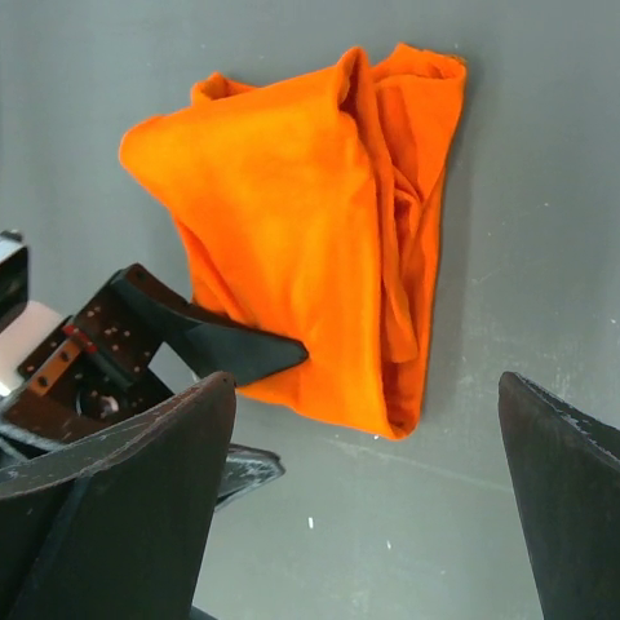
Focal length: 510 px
**Is the orange cloth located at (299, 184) further left than the gripper is? Reply YES or NO.**
YES

**Along the line the hand is pointing, how far ahead of the fingertips does the orange cloth lie? Tell me briefly.**
Around 5.2 in to go.

